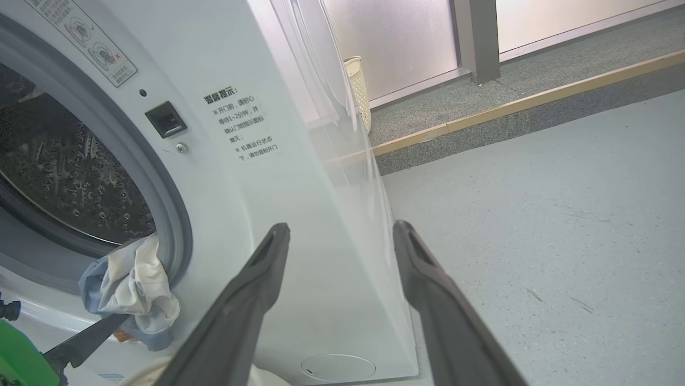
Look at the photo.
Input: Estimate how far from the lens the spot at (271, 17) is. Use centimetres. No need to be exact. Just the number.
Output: 16
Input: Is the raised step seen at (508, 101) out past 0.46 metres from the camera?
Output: yes
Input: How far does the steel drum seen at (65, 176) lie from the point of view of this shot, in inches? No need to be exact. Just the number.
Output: 19
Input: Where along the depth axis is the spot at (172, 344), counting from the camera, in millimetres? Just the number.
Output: 363
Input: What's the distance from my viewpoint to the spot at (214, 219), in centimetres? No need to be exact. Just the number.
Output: 25
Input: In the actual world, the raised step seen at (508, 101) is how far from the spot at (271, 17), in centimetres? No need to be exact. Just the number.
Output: 85
